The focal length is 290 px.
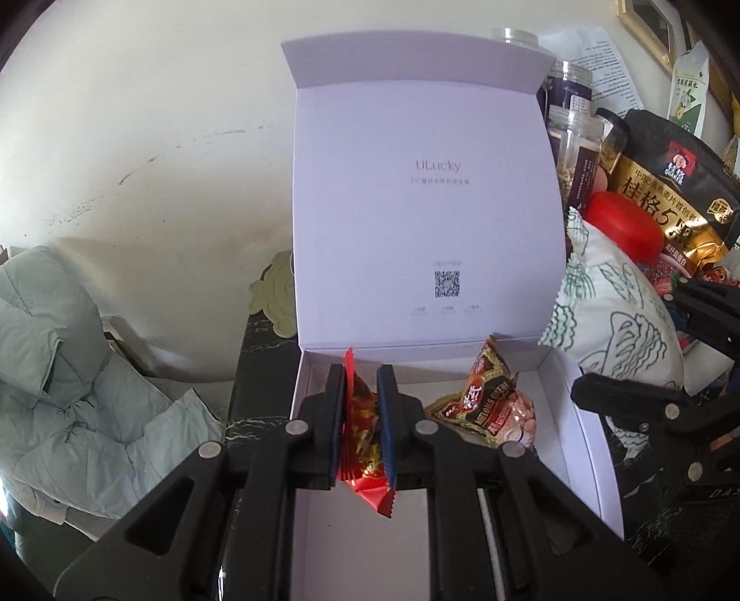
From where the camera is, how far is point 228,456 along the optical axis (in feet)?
0.215

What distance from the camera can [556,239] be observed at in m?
0.193

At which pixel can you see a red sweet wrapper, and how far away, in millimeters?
(363, 444), 107 millimeters

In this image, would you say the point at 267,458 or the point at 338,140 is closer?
the point at 267,458

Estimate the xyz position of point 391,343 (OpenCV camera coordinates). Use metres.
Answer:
(0.023, 0.035, 0.209)

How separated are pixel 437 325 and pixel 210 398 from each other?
1.862 ft

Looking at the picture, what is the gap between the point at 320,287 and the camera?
0.208 m

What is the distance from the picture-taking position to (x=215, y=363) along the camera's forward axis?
600 millimetres

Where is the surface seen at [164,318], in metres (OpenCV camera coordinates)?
(-0.412, 0.047, 0.493)

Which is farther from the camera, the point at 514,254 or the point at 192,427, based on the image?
the point at 192,427

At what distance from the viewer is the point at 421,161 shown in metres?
0.195

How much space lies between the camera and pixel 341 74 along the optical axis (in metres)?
0.184

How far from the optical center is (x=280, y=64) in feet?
0.781

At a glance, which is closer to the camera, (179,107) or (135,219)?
(179,107)

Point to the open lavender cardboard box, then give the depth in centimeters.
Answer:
[569, 416], 17.3 centimeters

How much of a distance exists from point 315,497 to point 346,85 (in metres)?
0.334

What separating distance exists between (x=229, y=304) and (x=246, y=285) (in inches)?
2.50

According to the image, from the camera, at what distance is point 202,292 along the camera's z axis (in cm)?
45.5

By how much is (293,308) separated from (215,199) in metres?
0.198
